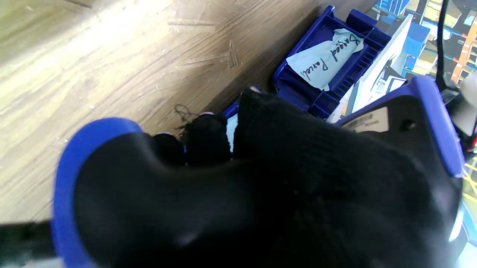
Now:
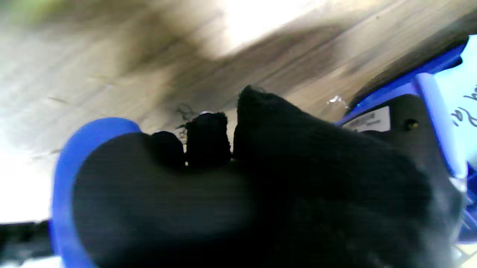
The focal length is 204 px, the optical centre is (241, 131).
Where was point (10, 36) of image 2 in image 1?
out of view
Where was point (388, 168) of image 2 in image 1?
on the gripper
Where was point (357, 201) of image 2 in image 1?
on the gripper
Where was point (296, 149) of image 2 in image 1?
on the gripper
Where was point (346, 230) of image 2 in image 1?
on the gripper
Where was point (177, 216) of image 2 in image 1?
on the gripper
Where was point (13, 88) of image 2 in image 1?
out of view
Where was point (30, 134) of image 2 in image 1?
out of view
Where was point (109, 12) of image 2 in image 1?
out of view
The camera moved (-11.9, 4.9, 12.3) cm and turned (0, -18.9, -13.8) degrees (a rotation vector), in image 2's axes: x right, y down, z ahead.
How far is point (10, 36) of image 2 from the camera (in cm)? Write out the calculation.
Same point in image 1: out of view, so can't triangulate
Depth by eye: about 5.3 cm
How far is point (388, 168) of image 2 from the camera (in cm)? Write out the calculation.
Same point in image 1: it moves with the camera, so can't triangulate
Depth by eye: about 7.4 cm
